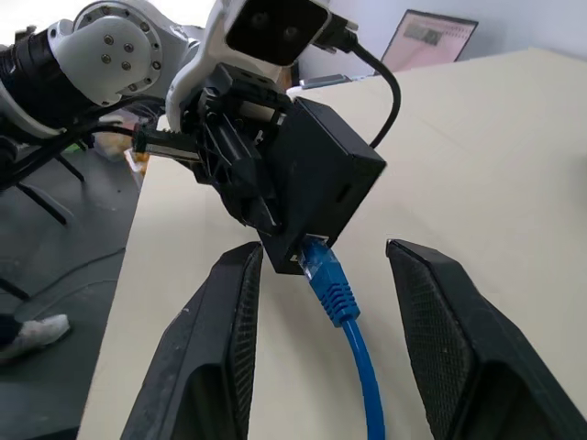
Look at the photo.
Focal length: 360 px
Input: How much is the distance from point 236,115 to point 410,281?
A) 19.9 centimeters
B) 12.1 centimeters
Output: B
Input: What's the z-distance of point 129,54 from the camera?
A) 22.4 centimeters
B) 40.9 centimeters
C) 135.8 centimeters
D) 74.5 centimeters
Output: A
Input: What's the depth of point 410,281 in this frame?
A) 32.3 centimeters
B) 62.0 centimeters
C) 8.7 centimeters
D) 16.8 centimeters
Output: C
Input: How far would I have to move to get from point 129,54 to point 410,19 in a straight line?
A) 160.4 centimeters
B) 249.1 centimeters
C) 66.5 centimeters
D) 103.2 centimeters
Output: D
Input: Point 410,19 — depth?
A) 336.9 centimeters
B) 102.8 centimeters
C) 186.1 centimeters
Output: B
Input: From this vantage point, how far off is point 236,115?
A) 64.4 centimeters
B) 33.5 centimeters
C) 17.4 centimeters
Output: C
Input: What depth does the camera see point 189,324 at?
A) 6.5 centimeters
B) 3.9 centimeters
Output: A
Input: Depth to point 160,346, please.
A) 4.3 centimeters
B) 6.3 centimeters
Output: B
